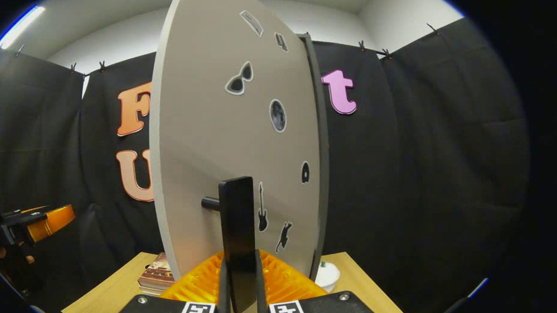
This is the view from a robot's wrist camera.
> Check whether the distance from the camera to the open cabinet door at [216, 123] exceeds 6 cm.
yes
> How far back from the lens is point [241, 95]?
17.2 cm, roughly.
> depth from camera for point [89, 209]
55.4 cm from the camera.
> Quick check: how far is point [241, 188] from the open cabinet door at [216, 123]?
6.3 cm or so.
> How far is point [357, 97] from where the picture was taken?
Depth: 90.6 cm.
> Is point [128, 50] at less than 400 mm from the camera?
no
